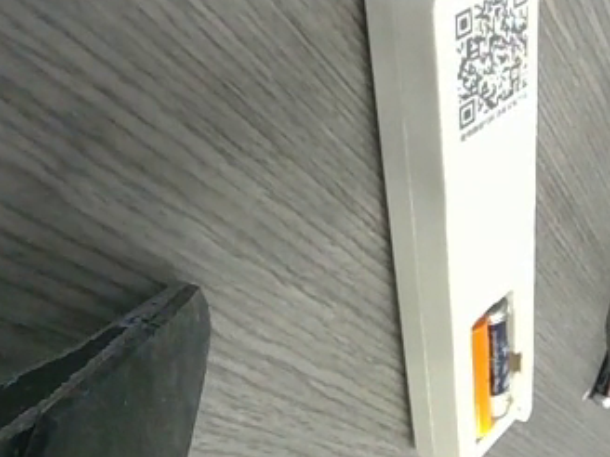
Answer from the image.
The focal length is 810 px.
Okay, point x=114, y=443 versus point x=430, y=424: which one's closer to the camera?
Point x=114, y=443.

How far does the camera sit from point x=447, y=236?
6.9 in.

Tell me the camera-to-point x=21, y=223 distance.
5.1 in.

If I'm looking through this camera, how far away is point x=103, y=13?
4.9 in.

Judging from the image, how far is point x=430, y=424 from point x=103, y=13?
5.7 in.

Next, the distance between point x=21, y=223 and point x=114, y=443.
1.6 in.

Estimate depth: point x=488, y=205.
7.2 in.

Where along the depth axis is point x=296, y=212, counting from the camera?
6.7 in.

